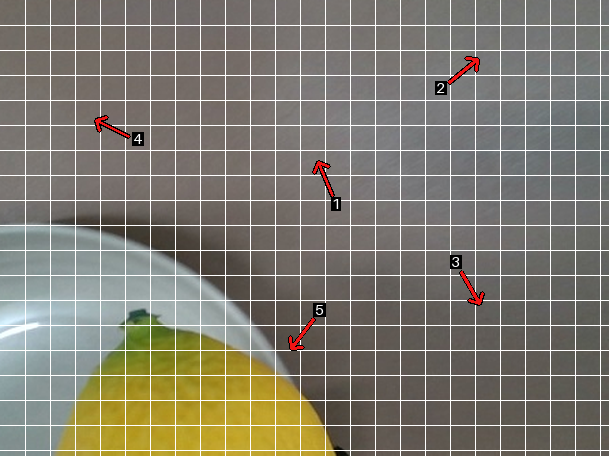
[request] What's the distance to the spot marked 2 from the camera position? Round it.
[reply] 20 centimeters
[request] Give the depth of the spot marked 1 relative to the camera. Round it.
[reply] 20 centimeters
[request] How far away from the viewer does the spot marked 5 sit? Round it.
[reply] 20 centimeters
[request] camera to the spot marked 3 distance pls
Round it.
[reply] 21 centimeters
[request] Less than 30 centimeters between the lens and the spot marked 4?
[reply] yes
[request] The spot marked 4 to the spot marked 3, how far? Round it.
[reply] 16 centimeters
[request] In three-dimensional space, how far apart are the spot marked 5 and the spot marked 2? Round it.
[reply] 13 centimeters
